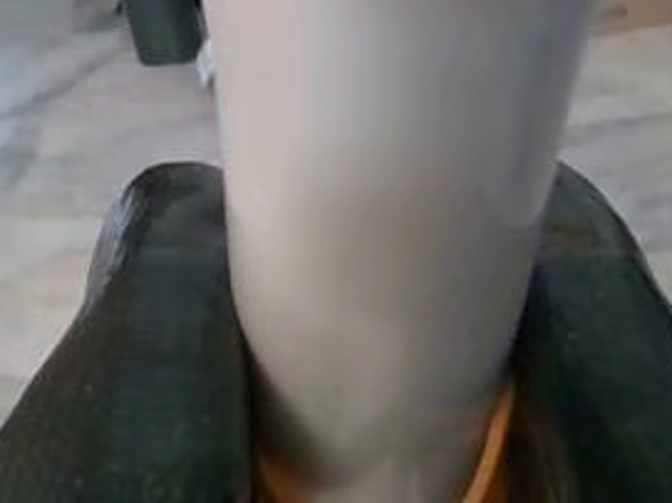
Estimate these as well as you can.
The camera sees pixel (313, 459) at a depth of 7.3 centimetres.
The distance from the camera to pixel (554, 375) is 7.1 centimetres.
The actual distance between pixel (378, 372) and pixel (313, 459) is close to 1.0 centimetres.
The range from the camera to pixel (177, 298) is 7.0 centimetres.
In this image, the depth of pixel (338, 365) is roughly 6.6 centimetres.
